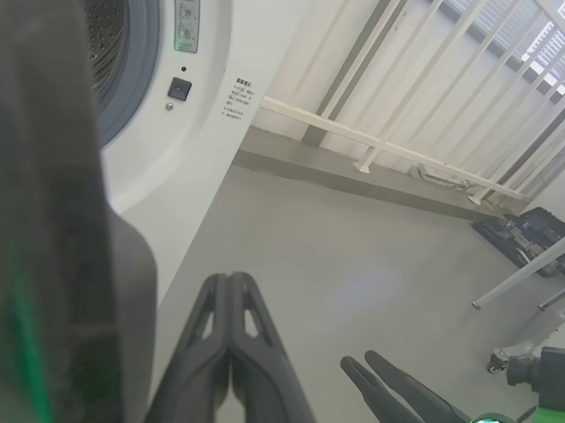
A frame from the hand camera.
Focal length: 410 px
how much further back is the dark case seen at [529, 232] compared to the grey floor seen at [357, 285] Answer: Approx. 0.82m.
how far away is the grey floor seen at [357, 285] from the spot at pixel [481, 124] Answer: Approx. 1.07m.
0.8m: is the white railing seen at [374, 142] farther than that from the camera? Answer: Yes.
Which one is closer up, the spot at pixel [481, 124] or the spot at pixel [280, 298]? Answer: The spot at pixel [280, 298].
